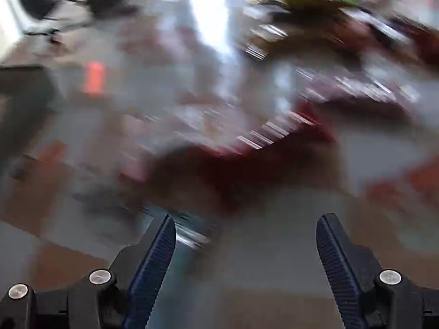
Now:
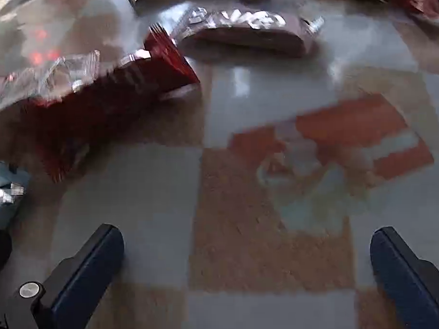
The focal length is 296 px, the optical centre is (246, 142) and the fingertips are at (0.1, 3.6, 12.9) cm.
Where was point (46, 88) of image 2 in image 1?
[206, 138]
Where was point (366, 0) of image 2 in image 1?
[435, 64]
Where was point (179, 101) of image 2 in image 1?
[318, 155]
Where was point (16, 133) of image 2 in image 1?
[171, 174]
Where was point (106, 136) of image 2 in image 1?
[265, 182]
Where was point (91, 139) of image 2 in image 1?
[254, 185]
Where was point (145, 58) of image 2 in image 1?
[309, 124]
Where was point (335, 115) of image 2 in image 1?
[430, 169]
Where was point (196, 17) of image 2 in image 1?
[314, 80]
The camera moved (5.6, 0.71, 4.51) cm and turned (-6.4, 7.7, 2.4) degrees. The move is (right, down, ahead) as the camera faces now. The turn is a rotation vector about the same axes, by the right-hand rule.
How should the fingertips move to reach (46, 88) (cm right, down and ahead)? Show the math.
Match in image 1: (206, 138)
Lens distortion: too large to triangulate
Estimated depth: about 13.2 cm
Right of the camera: about -10.8 cm
Down from the camera: about -2.9 cm
Offset = (right, down, depth) - fingertips = (-10.8, -2.9, 13.2) - (0.1, 3.6, 12.9) = (-10.9, -6.5, 0.3) cm
Between the fingers? no
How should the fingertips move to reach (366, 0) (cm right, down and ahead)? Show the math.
Match in image 1: (435, 64)
Lens distortion: too large to triangulate
Estimated depth: about 21.8 cm
Right of the camera: about 10.3 cm
Down from the camera: about -12.2 cm
Offset = (right, down, depth) - fingertips = (10.3, -12.2, 21.8) - (0.1, 3.6, 12.9) = (10.2, -15.8, 8.9) cm
Between the fingers? no
